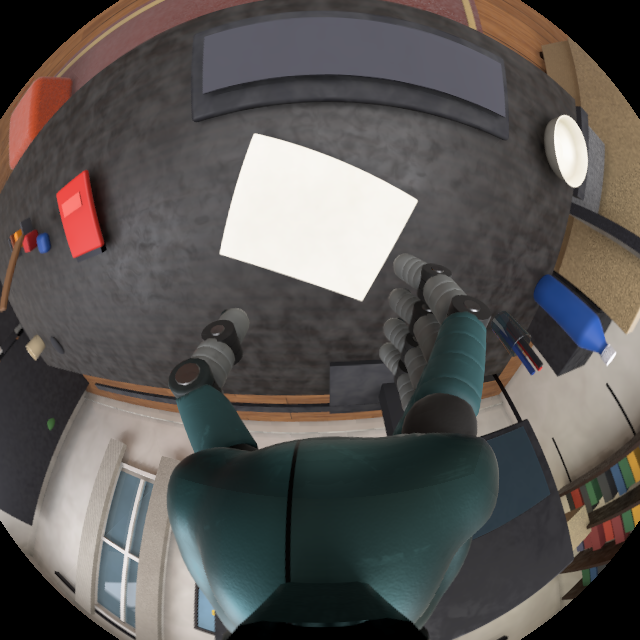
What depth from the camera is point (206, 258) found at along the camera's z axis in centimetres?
34.7

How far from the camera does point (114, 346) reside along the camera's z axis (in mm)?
473

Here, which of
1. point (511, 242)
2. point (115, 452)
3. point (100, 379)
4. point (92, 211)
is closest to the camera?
point (92, 211)

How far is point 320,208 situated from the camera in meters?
0.301

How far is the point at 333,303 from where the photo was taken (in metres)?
0.409

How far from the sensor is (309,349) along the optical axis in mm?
477

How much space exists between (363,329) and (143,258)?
0.461 m

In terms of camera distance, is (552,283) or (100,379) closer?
(552,283)

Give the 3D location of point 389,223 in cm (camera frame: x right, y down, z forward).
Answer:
(10.6, -14.7, 31.4)

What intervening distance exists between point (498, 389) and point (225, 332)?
299.7cm

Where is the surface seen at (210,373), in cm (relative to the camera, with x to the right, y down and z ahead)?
(-5.0, 2.5, 9.4)

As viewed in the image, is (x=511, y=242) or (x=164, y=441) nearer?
(x=511, y=242)

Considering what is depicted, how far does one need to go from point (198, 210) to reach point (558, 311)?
0.744 meters

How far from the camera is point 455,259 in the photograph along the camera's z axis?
0.355 meters

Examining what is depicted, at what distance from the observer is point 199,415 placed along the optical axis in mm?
74

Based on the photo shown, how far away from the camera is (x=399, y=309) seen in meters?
0.127

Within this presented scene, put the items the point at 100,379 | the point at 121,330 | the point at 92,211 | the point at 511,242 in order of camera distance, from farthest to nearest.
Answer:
the point at 100,379
the point at 121,330
the point at 511,242
the point at 92,211

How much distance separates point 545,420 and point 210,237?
2.825 metres

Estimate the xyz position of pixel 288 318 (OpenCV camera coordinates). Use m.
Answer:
(-0.060, -0.003, 0.427)

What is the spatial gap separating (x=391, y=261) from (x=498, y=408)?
9.300 ft

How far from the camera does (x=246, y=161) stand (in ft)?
0.829

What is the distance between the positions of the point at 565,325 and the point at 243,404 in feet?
2.781
